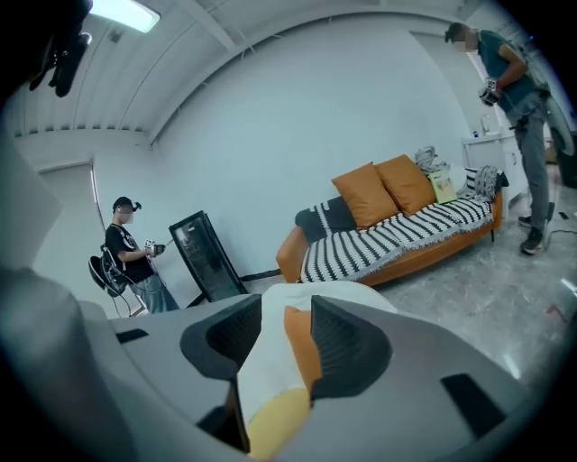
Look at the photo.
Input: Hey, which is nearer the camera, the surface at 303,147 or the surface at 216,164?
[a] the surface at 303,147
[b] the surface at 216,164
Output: a
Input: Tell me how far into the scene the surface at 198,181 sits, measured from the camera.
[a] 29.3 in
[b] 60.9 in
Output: b
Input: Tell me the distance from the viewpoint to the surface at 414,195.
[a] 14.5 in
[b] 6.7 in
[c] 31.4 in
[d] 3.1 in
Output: c
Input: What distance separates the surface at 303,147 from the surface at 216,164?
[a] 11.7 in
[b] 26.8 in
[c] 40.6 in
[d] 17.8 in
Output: c
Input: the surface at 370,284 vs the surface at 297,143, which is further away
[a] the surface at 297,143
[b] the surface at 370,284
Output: a
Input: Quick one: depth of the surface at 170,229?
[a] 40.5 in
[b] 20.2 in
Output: a
